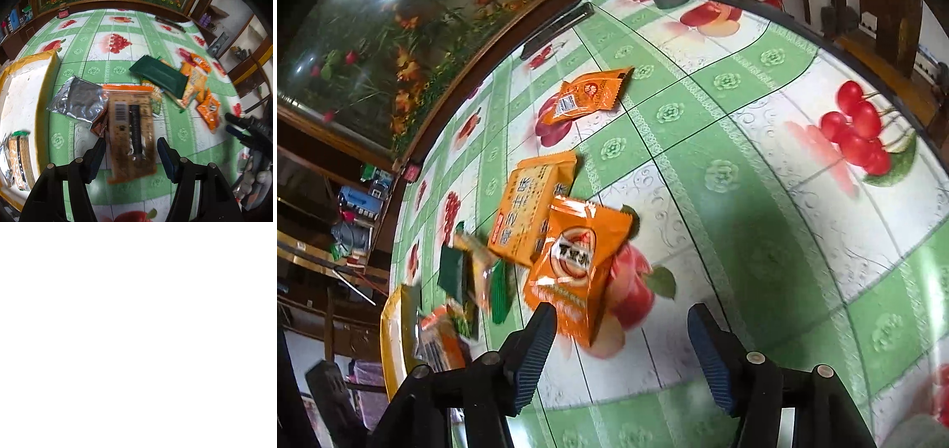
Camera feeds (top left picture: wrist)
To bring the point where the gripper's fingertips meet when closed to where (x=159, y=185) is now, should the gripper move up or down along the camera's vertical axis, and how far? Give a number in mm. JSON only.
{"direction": "down", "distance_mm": 77}

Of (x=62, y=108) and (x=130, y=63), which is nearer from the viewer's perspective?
(x=62, y=108)

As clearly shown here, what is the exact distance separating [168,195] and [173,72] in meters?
0.204

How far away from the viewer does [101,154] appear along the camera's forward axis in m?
0.092

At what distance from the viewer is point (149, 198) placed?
11.7 centimetres

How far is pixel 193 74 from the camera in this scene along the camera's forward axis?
0.201m

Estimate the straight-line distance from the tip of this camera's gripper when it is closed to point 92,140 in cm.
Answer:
5.4

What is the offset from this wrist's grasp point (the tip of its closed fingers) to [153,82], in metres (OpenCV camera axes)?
(0.035, -0.081, 0.025)

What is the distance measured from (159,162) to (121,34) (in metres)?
0.316

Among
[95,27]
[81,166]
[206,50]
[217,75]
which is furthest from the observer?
[206,50]

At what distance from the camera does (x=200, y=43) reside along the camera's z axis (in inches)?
14.02

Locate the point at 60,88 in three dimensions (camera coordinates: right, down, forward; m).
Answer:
(-0.105, -0.035, 0.129)

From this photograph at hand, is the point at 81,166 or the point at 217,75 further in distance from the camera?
the point at 217,75

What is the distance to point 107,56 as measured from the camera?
195mm

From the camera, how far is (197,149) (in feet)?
0.525

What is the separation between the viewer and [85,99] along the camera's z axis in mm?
129

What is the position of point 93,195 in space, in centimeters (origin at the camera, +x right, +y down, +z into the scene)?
(-5.3, 11.8, 10.7)

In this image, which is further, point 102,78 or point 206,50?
point 206,50

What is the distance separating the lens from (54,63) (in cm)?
13.9

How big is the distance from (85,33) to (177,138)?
35.2 cm

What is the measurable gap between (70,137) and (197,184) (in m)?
0.235

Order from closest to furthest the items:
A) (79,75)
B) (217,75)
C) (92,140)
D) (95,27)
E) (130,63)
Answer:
(92,140) < (79,75) < (130,63) < (95,27) < (217,75)

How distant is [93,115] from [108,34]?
0.800ft

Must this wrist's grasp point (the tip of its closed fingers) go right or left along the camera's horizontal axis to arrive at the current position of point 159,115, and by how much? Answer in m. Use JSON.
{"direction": "right", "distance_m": 0.045}

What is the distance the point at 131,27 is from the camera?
0.269m

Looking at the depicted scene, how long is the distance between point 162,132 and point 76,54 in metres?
0.237

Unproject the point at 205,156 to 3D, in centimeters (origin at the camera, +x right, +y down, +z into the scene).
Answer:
(14.9, 8.8, 15.8)
